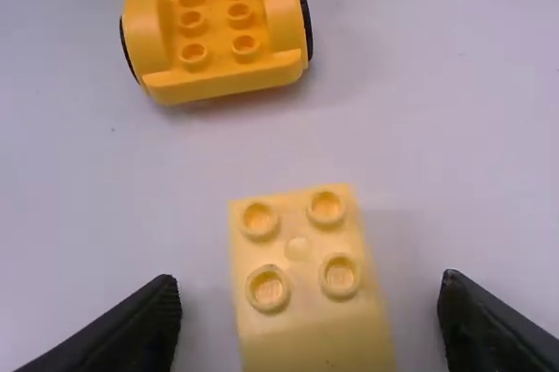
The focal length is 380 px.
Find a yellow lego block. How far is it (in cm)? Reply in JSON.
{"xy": [311, 317], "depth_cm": 7.9}
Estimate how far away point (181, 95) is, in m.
0.121
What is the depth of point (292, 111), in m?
0.134
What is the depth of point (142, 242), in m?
0.111
